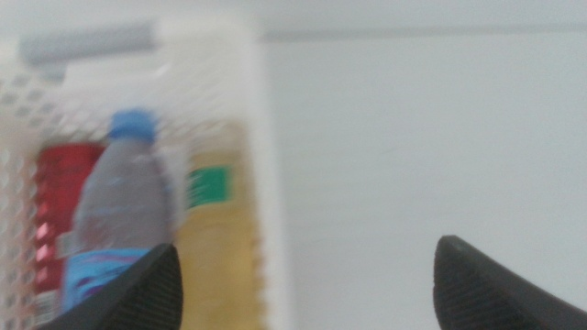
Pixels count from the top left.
Input: For the next grasp on the red can at pixel <59, 202>, shift left or shift right?
Output: Left
